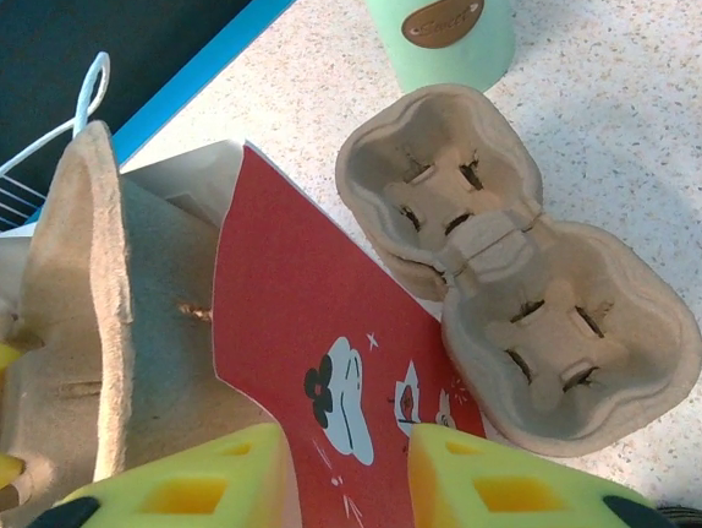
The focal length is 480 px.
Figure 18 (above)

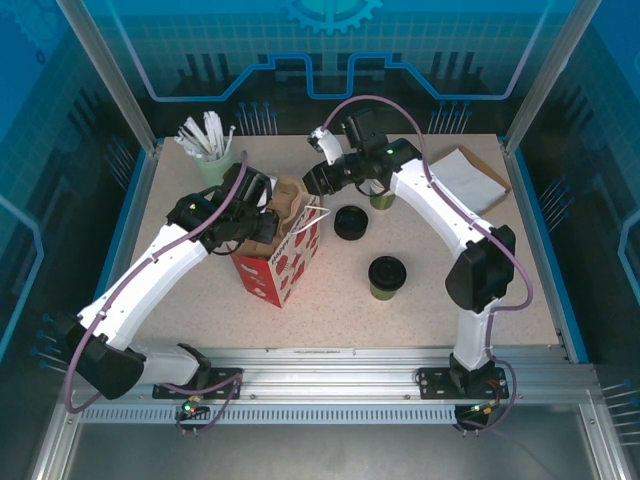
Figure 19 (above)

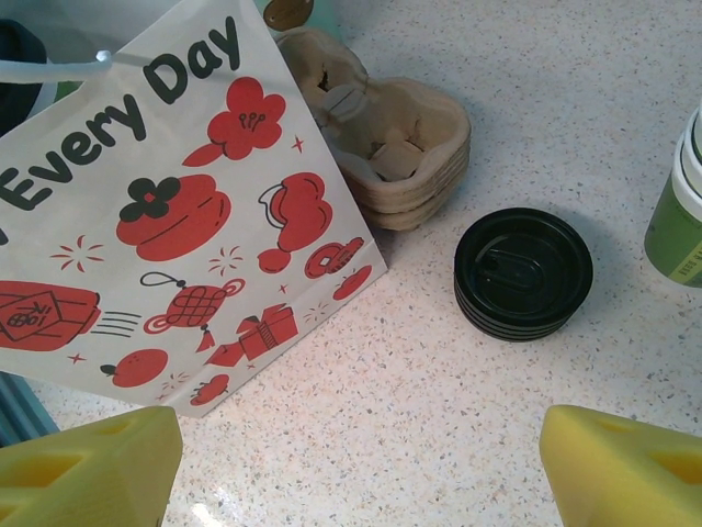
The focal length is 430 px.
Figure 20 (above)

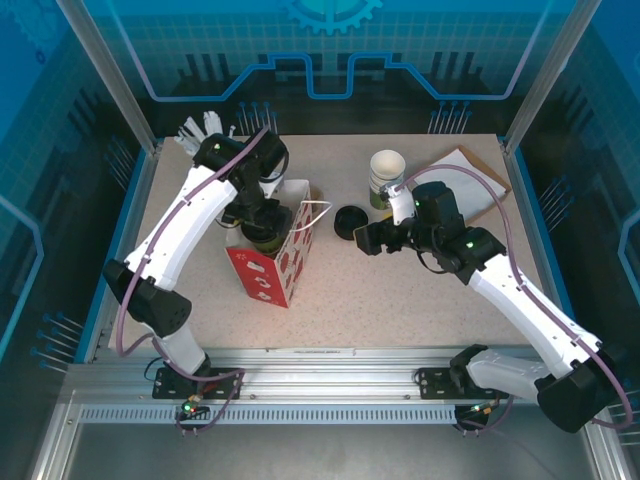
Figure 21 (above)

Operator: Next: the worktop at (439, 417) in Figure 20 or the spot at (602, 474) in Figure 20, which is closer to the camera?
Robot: the spot at (602, 474) in Figure 20
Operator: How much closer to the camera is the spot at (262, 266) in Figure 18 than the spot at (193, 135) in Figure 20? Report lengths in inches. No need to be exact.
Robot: 3 inches
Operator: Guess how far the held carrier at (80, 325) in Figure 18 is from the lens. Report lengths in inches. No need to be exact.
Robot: approximately 6 inches
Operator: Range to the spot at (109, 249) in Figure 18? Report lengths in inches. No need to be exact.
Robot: approximately 4 inches
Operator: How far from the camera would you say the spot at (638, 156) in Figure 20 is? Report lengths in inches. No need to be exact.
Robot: approximately 14 inches
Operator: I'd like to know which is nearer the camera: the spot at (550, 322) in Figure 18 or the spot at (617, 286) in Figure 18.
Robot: the spot at (617, 286) in Figure 18
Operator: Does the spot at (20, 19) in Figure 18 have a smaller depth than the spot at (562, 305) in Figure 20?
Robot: no
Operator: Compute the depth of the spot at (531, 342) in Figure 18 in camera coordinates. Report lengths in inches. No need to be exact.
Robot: approximately 11 inches
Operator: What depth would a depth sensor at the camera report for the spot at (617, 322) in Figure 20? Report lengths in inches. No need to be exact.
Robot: approximately 12 inches
